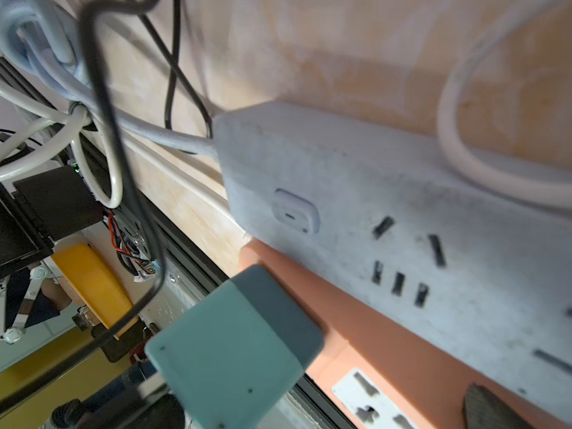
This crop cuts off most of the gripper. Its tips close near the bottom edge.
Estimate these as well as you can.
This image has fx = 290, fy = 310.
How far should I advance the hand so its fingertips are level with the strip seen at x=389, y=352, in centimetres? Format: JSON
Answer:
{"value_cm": 0.6}
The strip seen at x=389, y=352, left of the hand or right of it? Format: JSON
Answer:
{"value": "right"}
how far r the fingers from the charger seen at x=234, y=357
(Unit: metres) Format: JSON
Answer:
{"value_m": 0.035}
